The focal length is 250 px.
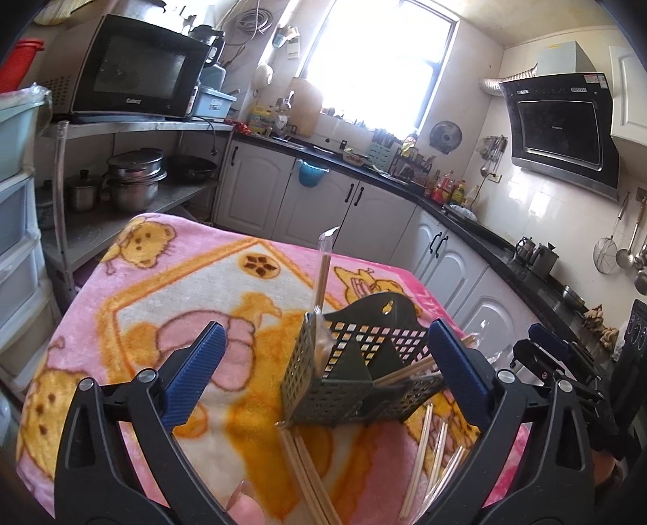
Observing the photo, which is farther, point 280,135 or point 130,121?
point 280,135

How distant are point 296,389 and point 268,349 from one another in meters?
0.12

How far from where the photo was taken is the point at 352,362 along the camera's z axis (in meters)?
0.25

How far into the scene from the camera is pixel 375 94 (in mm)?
1767

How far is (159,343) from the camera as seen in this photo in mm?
259

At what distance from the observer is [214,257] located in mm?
471

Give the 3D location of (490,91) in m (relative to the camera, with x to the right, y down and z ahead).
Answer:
(1.481, -1.469, 1.456)

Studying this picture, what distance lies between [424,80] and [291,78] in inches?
46.33

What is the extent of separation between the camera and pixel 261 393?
0.862ft

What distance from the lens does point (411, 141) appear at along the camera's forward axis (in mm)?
1771

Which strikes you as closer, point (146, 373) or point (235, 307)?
point (146, 373)

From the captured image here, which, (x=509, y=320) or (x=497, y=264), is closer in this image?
(x=509, y=320)

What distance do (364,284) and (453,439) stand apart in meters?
0.41

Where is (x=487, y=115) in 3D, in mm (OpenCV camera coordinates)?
(1516, -1317, 1649)

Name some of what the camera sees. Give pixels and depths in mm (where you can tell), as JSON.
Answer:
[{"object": "dark perforated utensil caddy", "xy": [324, 388], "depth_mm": 199}, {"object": "black countertop", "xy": [480, 238]}, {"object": "pink cartoon blanket", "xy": [169, 283], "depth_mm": 359}]

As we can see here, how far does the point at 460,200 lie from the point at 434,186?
0.24 meters

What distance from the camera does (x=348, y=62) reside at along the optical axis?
1647 mm

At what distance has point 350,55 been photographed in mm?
1618
